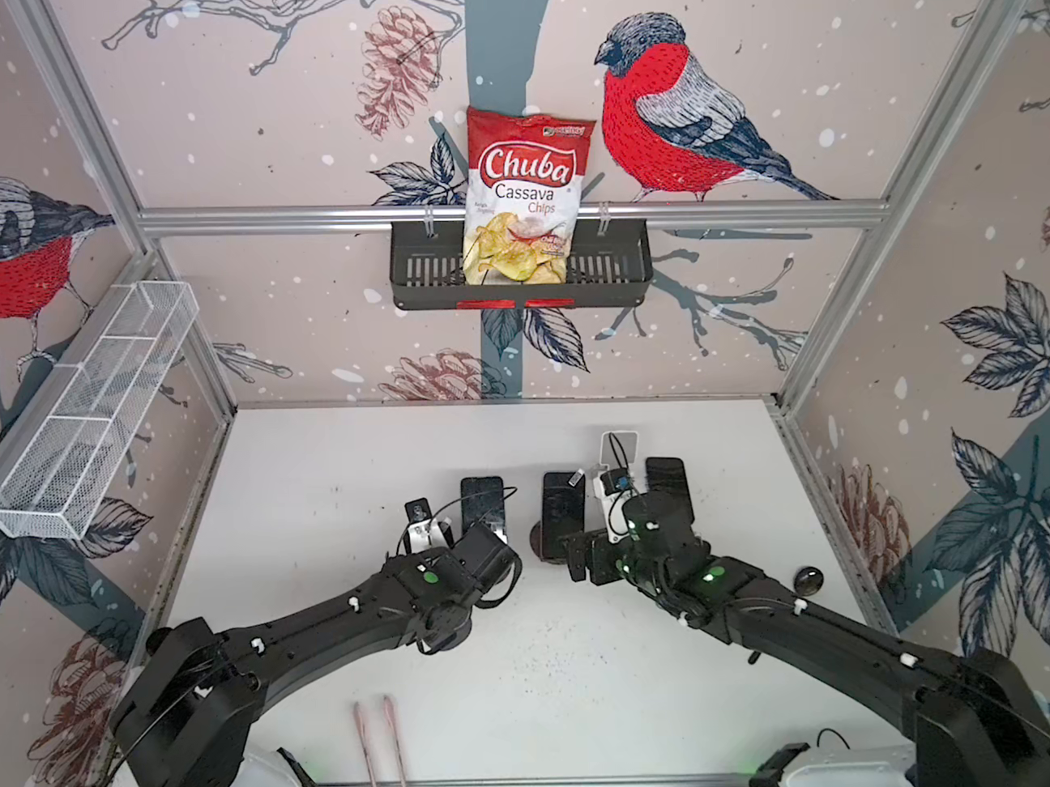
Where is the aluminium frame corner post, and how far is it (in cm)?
(201, 342), 114.4 cm
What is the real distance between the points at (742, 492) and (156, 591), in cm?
105.9
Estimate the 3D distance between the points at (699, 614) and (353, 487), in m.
0.68
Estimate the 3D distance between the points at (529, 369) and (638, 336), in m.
0.23
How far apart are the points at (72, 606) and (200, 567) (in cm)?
20.4
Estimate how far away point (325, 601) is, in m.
0.53
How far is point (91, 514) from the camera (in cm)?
68.7
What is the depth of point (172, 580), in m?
1.03
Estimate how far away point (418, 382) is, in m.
1.25
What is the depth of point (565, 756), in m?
0.81
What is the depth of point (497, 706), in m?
0.84
